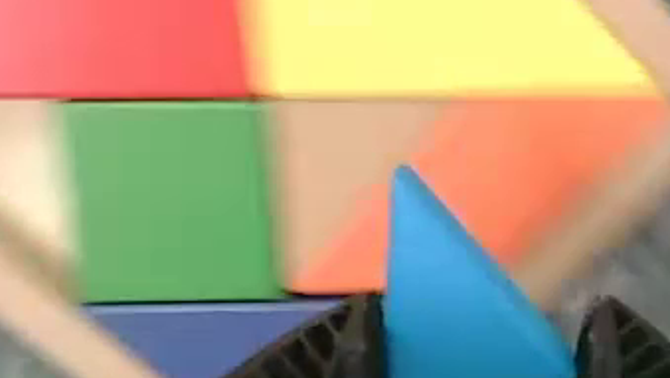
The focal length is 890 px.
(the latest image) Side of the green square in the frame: left.
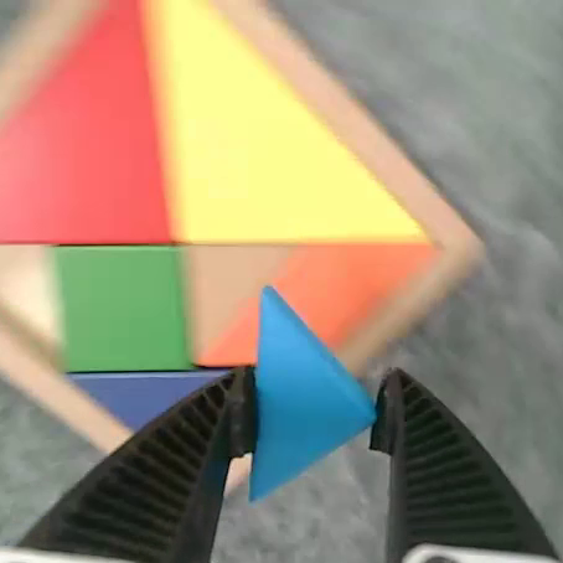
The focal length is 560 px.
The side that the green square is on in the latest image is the left.
